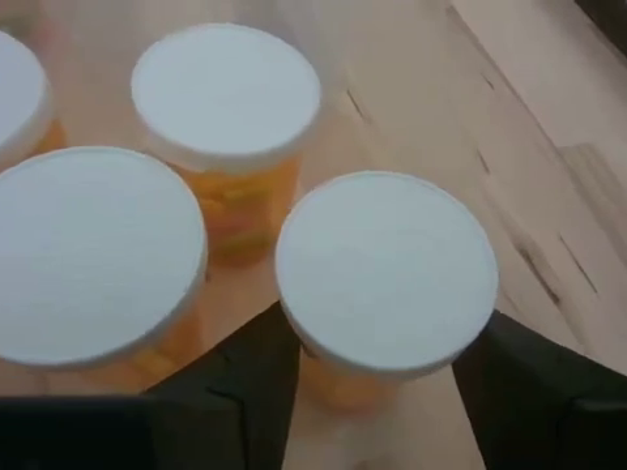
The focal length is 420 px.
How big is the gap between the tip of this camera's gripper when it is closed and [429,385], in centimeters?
5.1

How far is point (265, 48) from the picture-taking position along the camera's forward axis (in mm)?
111

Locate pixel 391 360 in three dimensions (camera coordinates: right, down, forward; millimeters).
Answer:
(14, 22, 75)

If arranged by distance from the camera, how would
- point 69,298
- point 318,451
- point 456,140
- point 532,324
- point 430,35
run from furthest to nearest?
point 430,35 > point 456,140 > point 532,324 > point 318,451 > point 69,298

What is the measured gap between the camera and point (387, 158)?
0.186 meters

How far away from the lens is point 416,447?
5.16 inches

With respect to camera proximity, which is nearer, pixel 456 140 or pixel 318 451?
pixel 318 451

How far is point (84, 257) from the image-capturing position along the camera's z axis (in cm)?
8.0

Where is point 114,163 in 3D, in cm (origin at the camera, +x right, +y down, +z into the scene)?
(-4.1, -1.5, 8.9)

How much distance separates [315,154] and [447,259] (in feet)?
0.352

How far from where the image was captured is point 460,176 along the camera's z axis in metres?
0.187

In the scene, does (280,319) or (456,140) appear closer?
(280,319)

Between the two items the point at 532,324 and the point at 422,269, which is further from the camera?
the point at 532,324

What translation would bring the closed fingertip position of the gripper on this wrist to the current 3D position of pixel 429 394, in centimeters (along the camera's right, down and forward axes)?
(2.3, 3.5, 3.1)

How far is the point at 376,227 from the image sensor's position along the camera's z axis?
0.288 feet

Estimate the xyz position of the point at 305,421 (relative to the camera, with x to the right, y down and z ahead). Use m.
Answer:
(-0.002, 0.058, 0.131)

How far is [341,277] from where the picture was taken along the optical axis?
0.082 metres

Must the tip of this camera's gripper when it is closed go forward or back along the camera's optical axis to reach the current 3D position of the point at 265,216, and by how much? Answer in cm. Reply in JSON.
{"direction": "forward", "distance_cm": 2.1}

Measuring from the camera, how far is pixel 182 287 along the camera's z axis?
0.080 metres

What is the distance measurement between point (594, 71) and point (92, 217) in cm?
27.8

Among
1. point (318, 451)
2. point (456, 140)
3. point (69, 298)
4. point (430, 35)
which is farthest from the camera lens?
point (430, 35)

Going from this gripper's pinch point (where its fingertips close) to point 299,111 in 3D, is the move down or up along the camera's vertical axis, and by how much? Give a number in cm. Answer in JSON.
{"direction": "up", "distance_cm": 4.8}

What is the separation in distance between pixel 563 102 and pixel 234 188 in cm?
20.3

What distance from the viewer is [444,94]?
212 mm

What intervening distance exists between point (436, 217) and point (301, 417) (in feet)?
0.260

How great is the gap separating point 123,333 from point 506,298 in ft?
0.454
